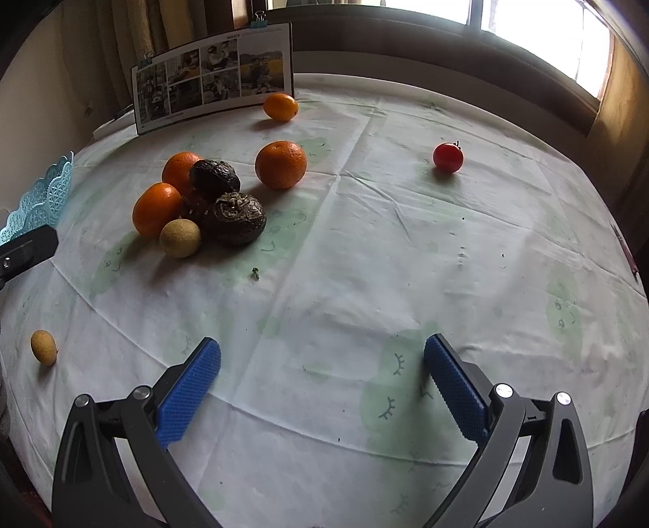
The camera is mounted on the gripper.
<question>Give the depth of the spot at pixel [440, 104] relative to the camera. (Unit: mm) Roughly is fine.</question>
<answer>314</answer>
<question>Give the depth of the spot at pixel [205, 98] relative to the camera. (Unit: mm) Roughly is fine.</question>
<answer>299</answer>
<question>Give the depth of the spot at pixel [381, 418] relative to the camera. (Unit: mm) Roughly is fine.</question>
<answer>94</answer>
